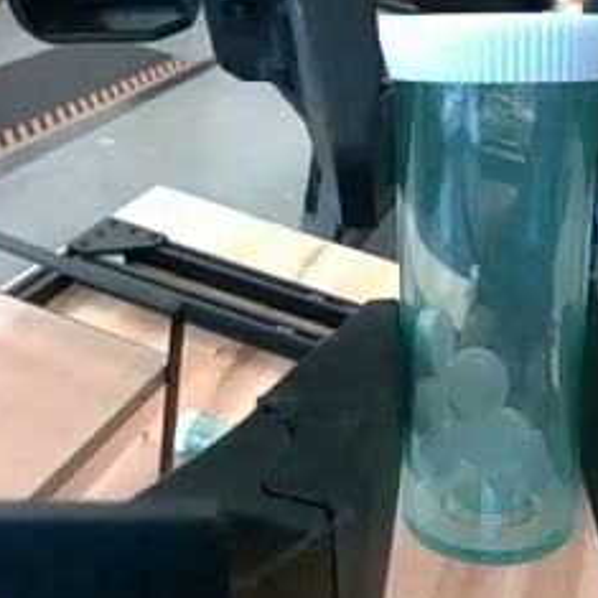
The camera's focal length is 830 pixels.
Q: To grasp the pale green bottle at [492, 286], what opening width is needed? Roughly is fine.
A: 2cm
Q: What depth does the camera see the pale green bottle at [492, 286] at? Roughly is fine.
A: 10cm
